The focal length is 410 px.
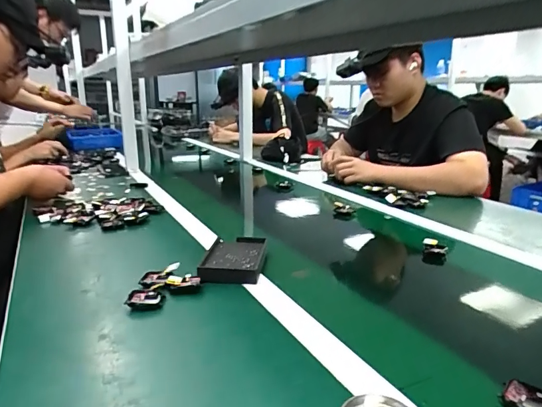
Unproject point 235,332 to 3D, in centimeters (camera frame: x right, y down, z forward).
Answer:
(-4.2, 15.4, 48.6)

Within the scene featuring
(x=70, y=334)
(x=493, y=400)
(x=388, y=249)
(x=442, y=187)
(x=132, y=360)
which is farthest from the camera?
(x=388, y=249)

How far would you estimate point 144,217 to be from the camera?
84.1 cm

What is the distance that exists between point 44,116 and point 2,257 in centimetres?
127.2

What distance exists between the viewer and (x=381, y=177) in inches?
45.42

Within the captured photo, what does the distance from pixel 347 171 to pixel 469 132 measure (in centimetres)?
35.5

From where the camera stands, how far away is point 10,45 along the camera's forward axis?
2.858 feet

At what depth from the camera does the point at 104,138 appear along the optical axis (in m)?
1.83

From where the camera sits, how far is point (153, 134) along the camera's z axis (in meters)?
2.54

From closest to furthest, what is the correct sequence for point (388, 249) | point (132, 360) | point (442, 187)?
point (132, 360)
point (442, 187)
point (388, 249)

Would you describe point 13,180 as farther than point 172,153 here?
No

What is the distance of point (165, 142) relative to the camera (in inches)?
90.39

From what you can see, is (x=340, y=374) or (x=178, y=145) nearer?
(x=340, y=374)

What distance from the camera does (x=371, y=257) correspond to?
1.44 metres

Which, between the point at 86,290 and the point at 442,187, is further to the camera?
the point at 442,187

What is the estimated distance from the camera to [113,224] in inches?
33.06

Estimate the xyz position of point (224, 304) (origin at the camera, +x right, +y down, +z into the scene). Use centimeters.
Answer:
(-6.3, 13.5, 54.5)

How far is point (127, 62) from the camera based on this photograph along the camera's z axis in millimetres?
1321

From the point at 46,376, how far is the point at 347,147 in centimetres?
127.8

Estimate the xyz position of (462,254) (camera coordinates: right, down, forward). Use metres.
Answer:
(0.368, 0.097, 0.782)

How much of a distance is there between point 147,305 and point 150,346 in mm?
82

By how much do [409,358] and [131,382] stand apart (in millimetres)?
308

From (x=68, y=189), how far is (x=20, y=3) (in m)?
0.41
